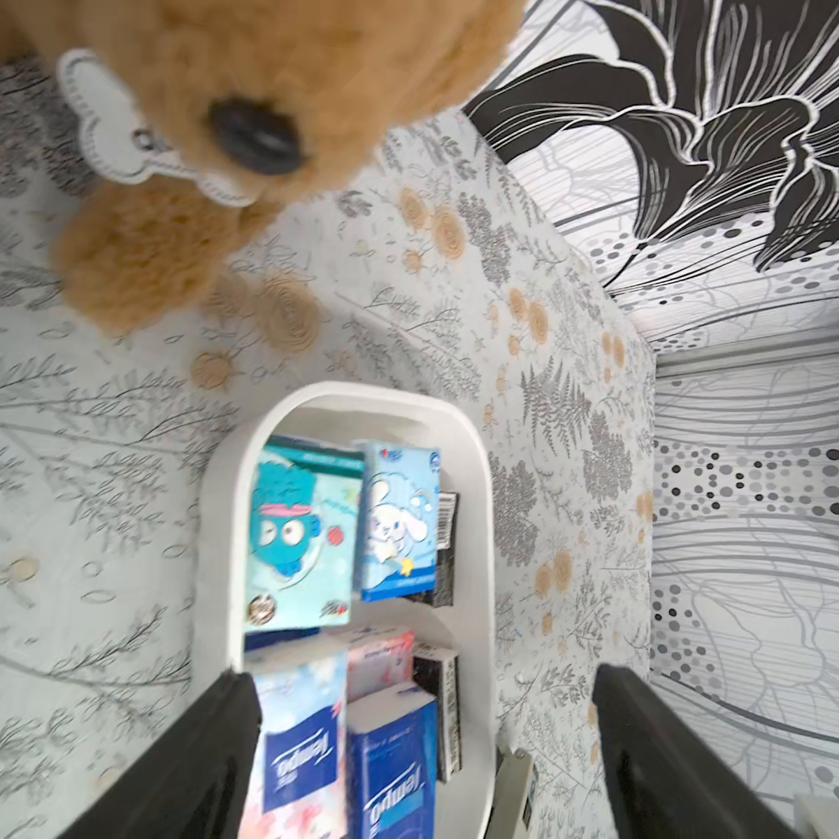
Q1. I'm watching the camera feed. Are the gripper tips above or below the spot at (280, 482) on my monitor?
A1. Below.

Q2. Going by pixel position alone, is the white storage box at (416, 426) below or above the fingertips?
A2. Above.

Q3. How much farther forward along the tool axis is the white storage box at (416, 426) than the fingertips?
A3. 17.6 centimeters.

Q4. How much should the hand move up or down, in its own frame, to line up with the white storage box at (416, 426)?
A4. 3.5 centimeters down.

